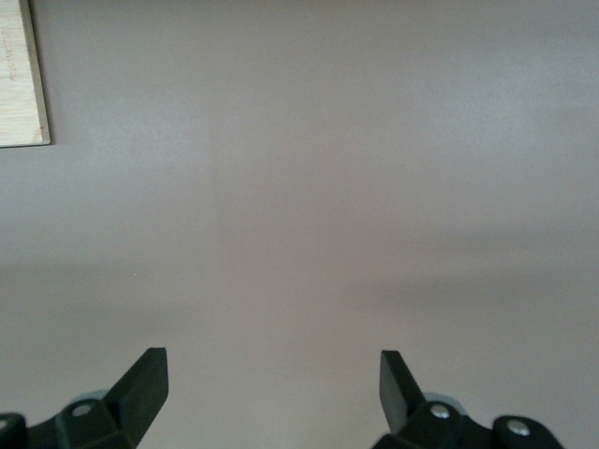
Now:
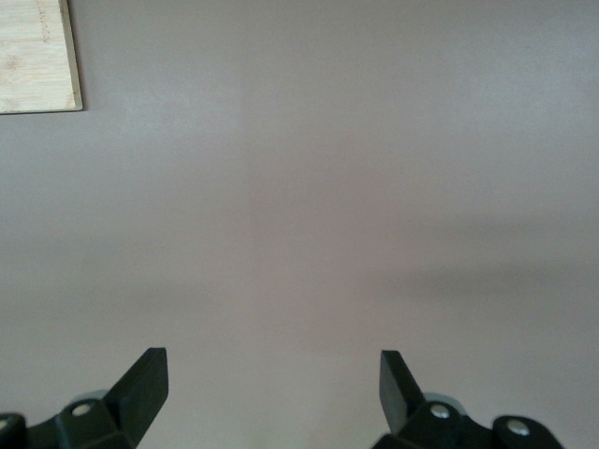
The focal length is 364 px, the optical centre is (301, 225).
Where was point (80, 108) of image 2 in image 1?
[47, 142]
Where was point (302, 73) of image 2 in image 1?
[267, 104]
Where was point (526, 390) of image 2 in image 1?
[501, 408]
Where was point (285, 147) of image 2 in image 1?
[253, 175]
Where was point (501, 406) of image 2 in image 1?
hidden
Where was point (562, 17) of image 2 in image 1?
[507, 49]
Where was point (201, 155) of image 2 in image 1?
[170, 186]
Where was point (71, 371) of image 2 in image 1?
[39, 411]
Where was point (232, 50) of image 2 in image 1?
[198, 84]
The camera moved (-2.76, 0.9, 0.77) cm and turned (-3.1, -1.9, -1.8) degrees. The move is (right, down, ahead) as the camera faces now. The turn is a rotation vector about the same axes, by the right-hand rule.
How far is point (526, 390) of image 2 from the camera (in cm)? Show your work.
Match in image 1: (501, 408)
Lens distortion: small
With the camera's turn undone = (501, 408) rotated by (3.1, 1.9, 1.8) degrees = (506, 393)
Parallax in x = 506 - 526 = -20 px
Pixels from centre = 506 - 301 = 205 px
Depth = (focal length * move right - pixels from centre * move ahead) / parallax = (364 * (-2.76) - 205 * 0.77) / (-20) = (-1004.64 - 157.85) / (-20) = -1162.49 / (-20) = 58.1 cm
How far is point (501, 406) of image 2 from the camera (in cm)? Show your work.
Match in image 1: hidden, so can't triangulate
Depth: about 58.2 cm
